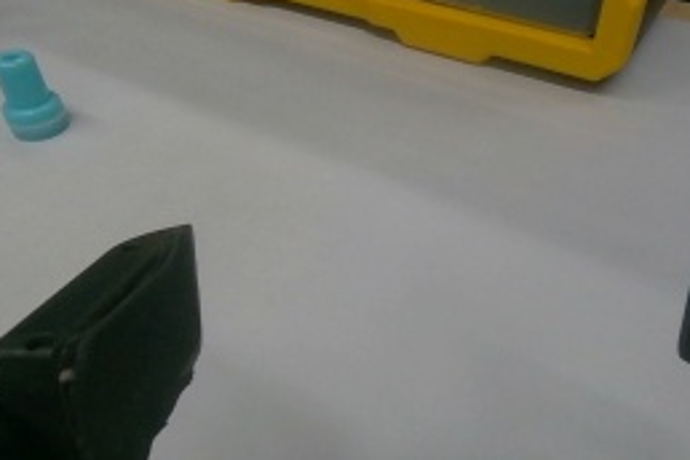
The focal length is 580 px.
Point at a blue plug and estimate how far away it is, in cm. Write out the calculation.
Location: (33, 110)
Opposite edges: (4, 107), (44, 84)
Size in pixels = sqrt((44 - 4)**2 + (107 - 84)**2) = 46 px
Real size ~ 2.1 cm
Distance = focal length * real size / size in pixels = 580 * 2.1 / 46 = 26.5 cm
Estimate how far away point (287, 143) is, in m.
0.275
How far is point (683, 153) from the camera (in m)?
0.268
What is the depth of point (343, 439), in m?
0.164
